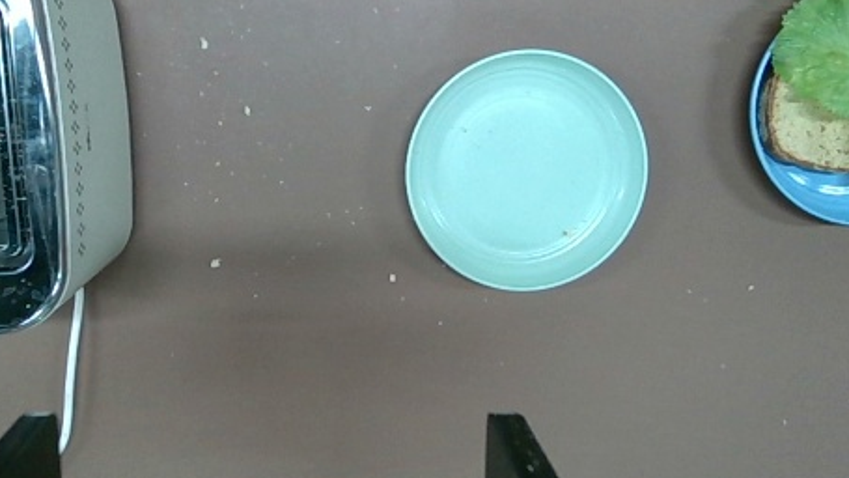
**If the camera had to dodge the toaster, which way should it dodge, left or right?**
right

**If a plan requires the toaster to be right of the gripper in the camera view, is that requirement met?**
no

